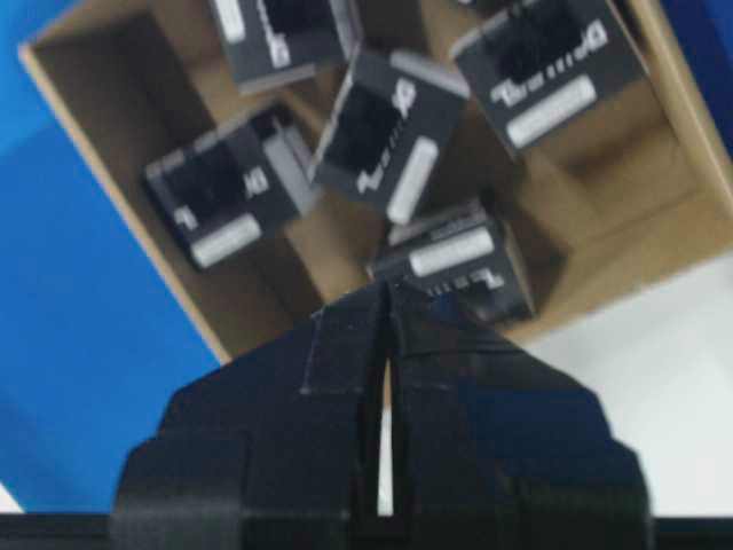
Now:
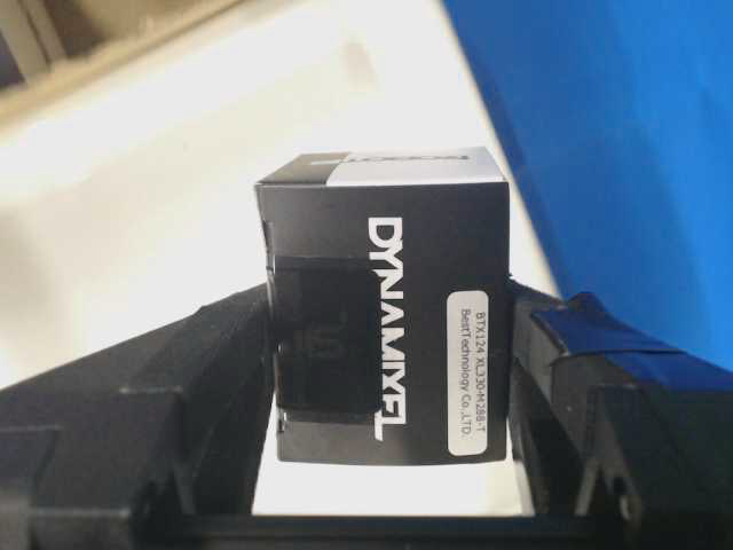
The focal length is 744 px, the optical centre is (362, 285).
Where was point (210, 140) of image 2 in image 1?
[629, 312]
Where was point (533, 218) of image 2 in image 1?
out of view
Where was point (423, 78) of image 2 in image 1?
out of view
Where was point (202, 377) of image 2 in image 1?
on the gripper
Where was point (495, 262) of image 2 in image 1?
moved
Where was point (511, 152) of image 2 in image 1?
out of view
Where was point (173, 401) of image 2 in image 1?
on the gripper
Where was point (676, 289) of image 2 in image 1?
out of view
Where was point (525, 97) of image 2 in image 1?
out of view
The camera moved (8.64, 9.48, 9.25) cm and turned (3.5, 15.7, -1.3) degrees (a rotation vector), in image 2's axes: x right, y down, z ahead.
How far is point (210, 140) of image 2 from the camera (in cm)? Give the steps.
Match in image 1: (629, 312)
Lens distortion: small
Without the rotation = (629, 312) rotated by (-3.5, -15.7, 1.3) degrees = (414, 359)
Shift in y = 359 - 140 = 219 px
Pixels from centre = 359 - 285 = 74 px
Depth = (focal length * move down - pixels from centre * move ahead) / shift = (744 * 9.48 - 74 * 9.25) / 219 = (7053.12 - 684.5) / 219 = 6368.62 / 219 = 29.1 cm
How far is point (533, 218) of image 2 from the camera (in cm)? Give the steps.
Match in image 1: out of view, so can't triangulate
Estimated depth ≈ 31.3 cm
